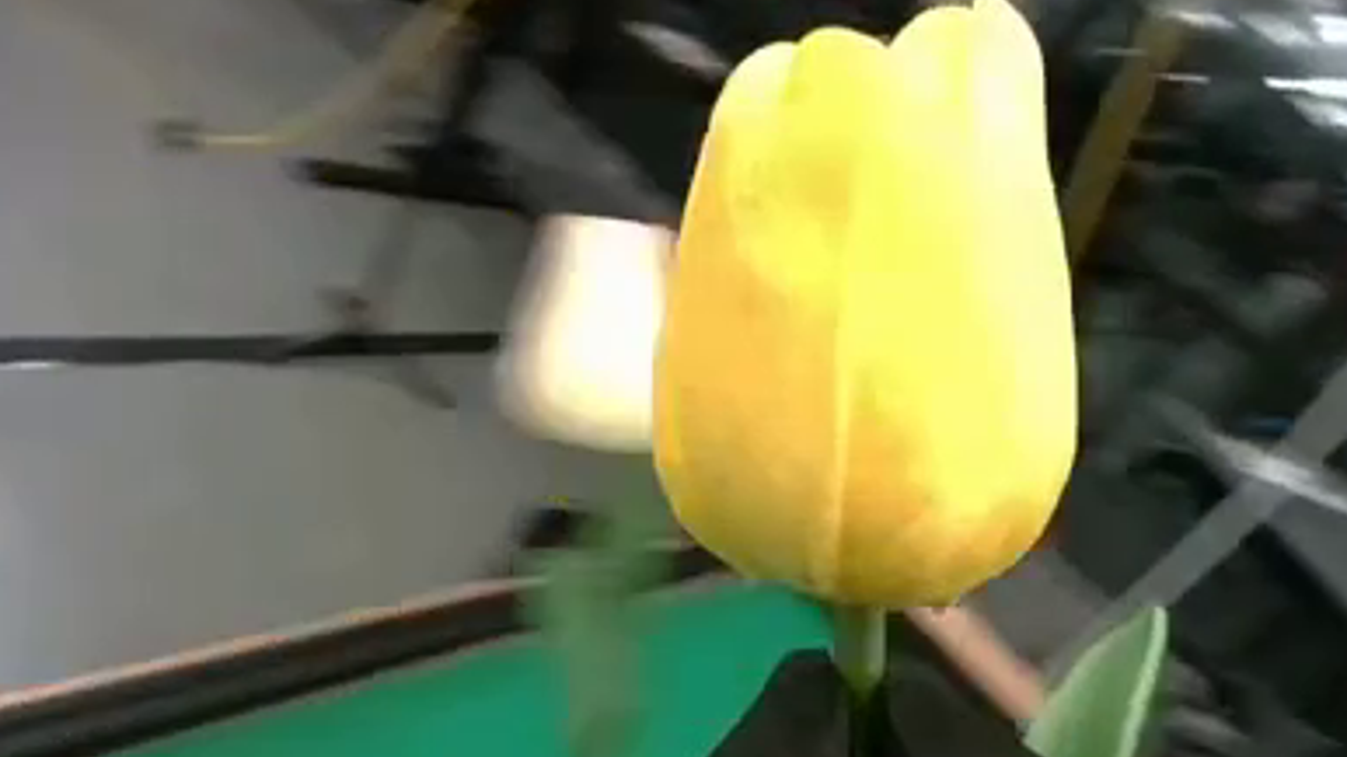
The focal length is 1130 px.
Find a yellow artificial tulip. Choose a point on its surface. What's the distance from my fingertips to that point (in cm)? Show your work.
Where the fingertips would meet: pixel (852, 718), depth ≈ 11.0 cm
Yellow artificial tulip: pixel (874, 301), depth ≈ 8.4 cm
Ahead = object depth − fingertip depth = 8.4 − 11.0 = -2.6 cm
Right of the fingertips ≈ -0.1 cm
Down from the fingertips ≈ -3.5 cm
Distance = √(ahead² + right² + down²) = √((-2.6)² + (-0.1)² + (-3.5)²) = 4.4 cm
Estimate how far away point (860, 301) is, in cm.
8.4
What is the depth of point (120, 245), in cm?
220.5
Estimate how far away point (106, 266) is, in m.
2.131
